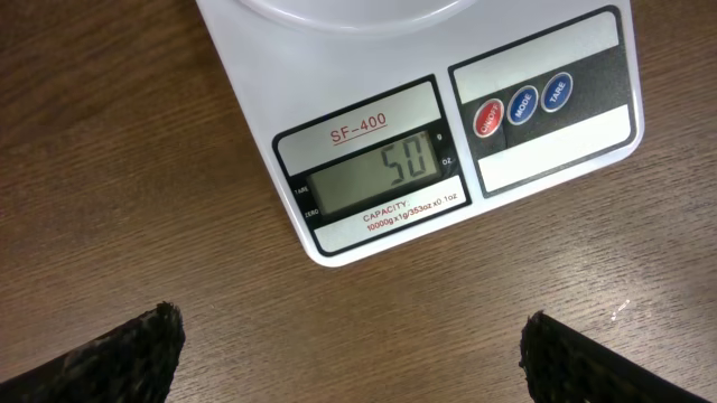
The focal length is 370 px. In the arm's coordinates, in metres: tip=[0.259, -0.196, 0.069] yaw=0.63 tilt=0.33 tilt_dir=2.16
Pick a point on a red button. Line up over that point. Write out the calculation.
Red button: at (489, 115)
Spot straight below the gripper: (355, 261)
Gap right in the image: about 0.054 m
Gap up in the image: about 0.062 m
Image right, in the arm's axes = (cos(yaw), sin(yaw)) = (cos(0.63), sin(0.63)) = (0.808, 0.589)
Image up, in the arm's axes = (-sin(yaw), cos(yaw)) = (-0.589, 0.808)
Move = gap right * image right + gap up * image up = 0.054 * (0.808, 0.589) + 0.062 * (-0.589, 0.808) = (0.007, 0.082) m
Target = tip + move = (0.259, -0.196) + (0.007, 0.082) = (0.266, -0.114) m
Distance to move = sqrt(0.007^2 + 0.082^2) = 0.082 m
Lined up already (within 0.02 m)? 0.082 >= 0.02, so no
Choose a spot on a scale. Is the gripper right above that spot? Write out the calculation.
Scale: at (431, 106)
Spot straight below the gripper: (355, 261)
Gap right in the image: about 0.031 m
Gap up in the image: about 0.066 m
Image right, in the arm's axes = (cos(yaw), sin(yaw)) = (cos(0.63), sin(0.63)) = (0.808, 0.589)
Image up, in the arm's axes = (-sin(yaw), cos(yaw)) = (-0.589, 0.808)
Move = gap right * image right + gap up * image up = 0.031 * (0.808, 0.589) + 0.066 * (-0.589, 0.808) = (-0.014, 0.072) m
Target = tip + move = (0.259, -0.196) + (-0.014, 0.072) = (0.245, -0.124) m
Distance to move = sqrt((-0.014)^2 + 0.072^2) = 0.073 m
Lined up (within 0.02 m)? 0.073 >= 0.02, so no
